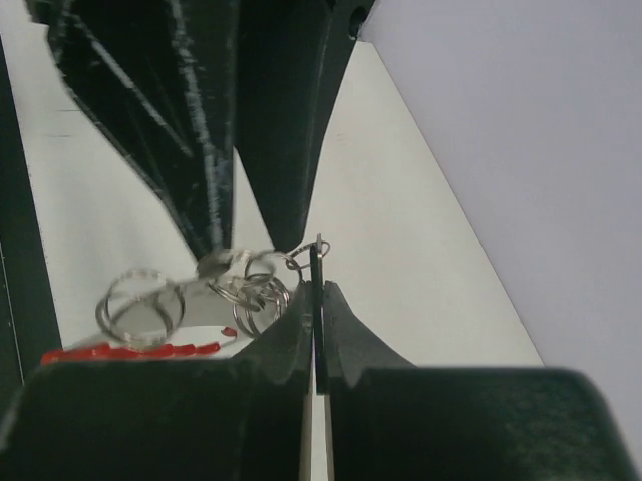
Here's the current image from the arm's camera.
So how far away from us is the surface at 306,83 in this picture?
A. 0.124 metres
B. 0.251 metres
A.

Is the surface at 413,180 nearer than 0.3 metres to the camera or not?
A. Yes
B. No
B.

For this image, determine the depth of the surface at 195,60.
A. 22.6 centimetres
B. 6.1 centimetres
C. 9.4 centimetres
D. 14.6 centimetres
C.

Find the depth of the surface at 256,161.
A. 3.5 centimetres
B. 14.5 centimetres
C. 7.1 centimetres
B.

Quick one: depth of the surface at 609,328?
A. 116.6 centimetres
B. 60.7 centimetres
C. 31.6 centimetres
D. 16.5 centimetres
B.

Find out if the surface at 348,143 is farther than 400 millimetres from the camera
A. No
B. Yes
B.

